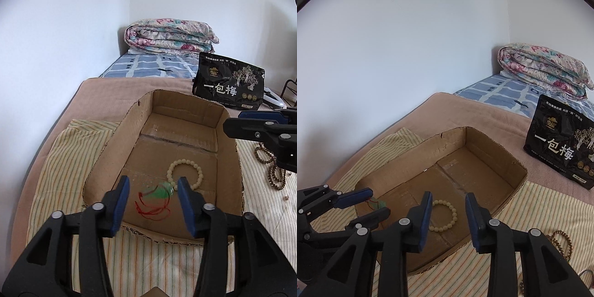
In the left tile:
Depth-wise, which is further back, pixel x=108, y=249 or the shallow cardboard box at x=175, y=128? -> shallow cardboard box at x=175, y=128
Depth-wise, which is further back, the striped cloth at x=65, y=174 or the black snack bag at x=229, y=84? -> black snack bag
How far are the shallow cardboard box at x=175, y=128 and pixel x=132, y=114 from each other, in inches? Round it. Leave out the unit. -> 4
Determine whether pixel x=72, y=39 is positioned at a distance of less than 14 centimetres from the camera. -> Nope
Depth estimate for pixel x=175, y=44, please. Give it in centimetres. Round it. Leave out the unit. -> 85
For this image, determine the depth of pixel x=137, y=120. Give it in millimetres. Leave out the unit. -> 255
